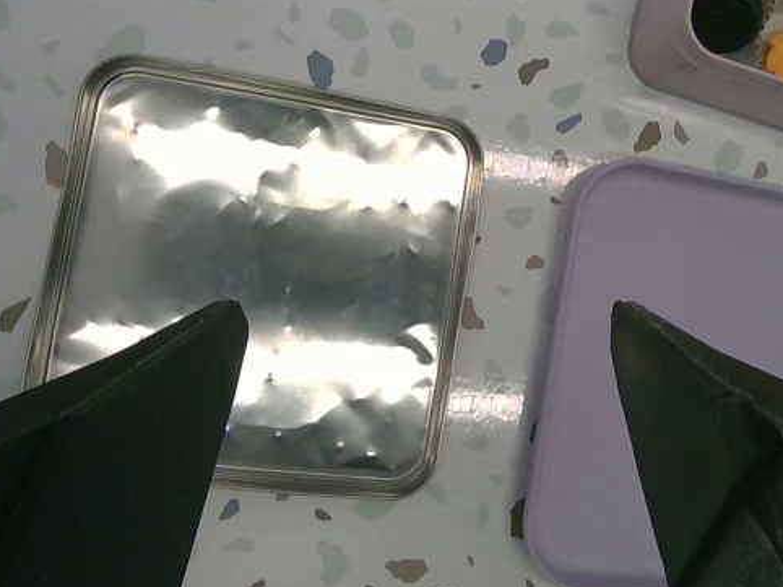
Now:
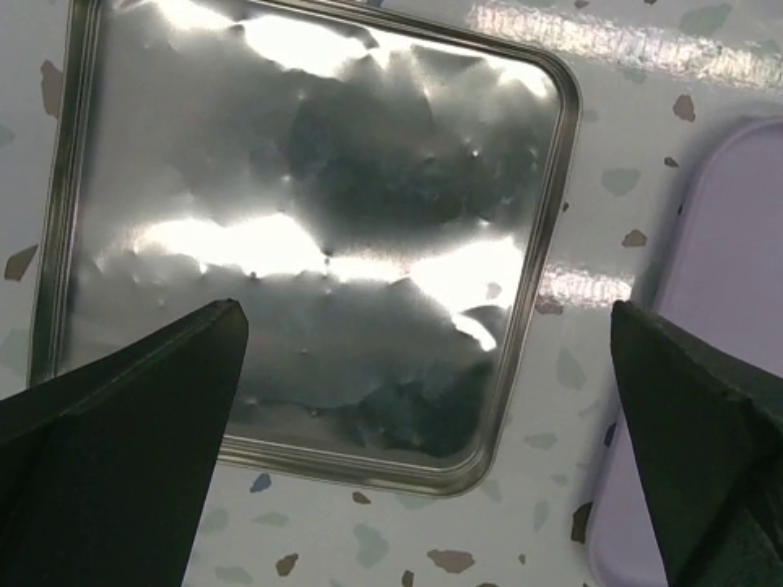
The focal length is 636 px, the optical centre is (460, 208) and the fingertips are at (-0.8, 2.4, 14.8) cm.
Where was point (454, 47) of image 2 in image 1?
[383, 120]
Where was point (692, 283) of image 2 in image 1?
[582, 294]
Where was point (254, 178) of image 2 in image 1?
[224, 230]
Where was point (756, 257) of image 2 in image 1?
[628, 270]
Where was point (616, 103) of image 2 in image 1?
[509, 158]
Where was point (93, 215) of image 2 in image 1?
[83, 270]
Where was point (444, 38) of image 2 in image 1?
[374, 113]
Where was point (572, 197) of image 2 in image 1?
[482, 232]
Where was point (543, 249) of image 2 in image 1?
[463, 274]
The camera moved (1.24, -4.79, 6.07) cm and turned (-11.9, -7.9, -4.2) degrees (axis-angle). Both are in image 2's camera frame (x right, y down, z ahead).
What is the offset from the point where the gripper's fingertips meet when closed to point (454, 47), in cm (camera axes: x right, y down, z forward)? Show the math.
In image 1: (383, 120)
Lens distortion: small
Corrected for the turn = (383, 120) rotated by (11.9, 7.9, 4.2) degrees = (482, -22)
Shift in y = -22 − 47 = -69 px
Pixels from centre = -22 − 208 = -230 px
Depth = (focal length × move down − pixels from centre × move ahead) / shift = (636 × (-4.79) − (-230) × 6.07) / (-69) = (-3046.44 − (-1396.1)) / (-69) = -1650.34 / (-69) = 23.9 cm
Right of the camera = (x − centre x) × depth / focal length = (454 − 460) × 23.9 / 636 = -0.2 cm
Down from the camera = (y − centre y) × depth / focal length = (47 − 208) × 23.9 / 636 = -6.1 cm
Offset = (right, down, depth) − fingertips = (-0.2, -6.1, 23.9) − (-0.8, 2.4, 14.8) = (0.6, -8.5, 9.1) cm
Would the fingertips close on that exact spot? no
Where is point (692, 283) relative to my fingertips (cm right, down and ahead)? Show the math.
In image 1: (582, 294)
Lens distortion: small
Corrected for the turn = (582, 294) rotated by (11.9, 7.9, 4.2) degrees = (673, 174)
Shift in y = 174 − 283 = -109 px
Pixels from centre = 174 − 208 = -34 px
Depth = (focal length × move down − pixels from centre × move ahead) / shift = (636 × (-4.79) − (-34) × 6.07) / (-109) = (-3046.44 − (-206.38)) / (-109) = -2840.06 / (-109) = 26.1 cm
Right of the camera = (x − centre x) × depth / focal length = (692 − 460) × 26.1 / 636 = 9.5 cm
Down from the camera = (y − centre y) × depth / focal length = (283 − 208) × 26.1 / 636 = 3.1 cm
Offset = (right, down, depth) − fingertips = (9.5, 3.1, 26.1) − (-0.8, 2.4, 14.8) = (10.3, 0.7, 11.3) cm
Would the fingertips close on that exact spot? no
